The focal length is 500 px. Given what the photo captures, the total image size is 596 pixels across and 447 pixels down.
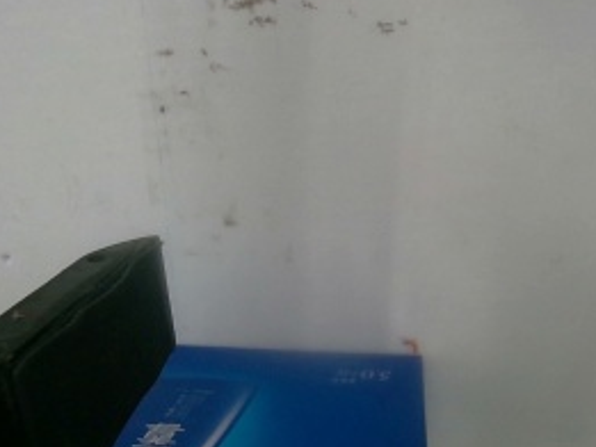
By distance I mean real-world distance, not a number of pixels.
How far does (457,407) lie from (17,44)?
1.139ft

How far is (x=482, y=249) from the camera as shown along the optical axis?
0.929ft

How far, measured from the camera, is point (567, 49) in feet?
0.826

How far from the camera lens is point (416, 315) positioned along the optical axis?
11.82 inches

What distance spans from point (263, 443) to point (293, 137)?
16.5 centimetres

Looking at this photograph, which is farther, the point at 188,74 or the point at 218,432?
the point at 188,74

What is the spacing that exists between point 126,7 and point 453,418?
0.318m

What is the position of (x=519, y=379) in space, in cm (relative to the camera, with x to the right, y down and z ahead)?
(14.0, 9.9, 29.6)

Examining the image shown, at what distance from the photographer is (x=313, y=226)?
301 mm

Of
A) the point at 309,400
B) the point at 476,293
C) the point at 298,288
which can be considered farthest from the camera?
the point at 298,288

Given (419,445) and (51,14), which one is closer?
(419,445)

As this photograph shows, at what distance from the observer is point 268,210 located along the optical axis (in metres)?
0.305

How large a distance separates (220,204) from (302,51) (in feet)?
0.335

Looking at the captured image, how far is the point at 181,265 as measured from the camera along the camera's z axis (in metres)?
0.325

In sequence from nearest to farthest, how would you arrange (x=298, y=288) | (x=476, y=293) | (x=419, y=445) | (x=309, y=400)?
(x=419, y=445) → (x=309, y=400) → (x=476, y=293) → (x=298, y=288)

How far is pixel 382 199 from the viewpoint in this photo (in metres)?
0.290

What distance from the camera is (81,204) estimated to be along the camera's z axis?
1.080 ft

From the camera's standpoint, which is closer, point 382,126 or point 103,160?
point 382,126

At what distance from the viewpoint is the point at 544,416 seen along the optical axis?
0.976ft

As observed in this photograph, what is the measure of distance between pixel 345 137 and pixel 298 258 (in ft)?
0.260

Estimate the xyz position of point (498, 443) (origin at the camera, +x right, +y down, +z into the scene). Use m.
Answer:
(0.132, 0.146, 0.308)

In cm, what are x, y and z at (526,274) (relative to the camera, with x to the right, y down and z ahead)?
(13.7, 3.1, 28.1)

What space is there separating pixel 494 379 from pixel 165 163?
0.801ft
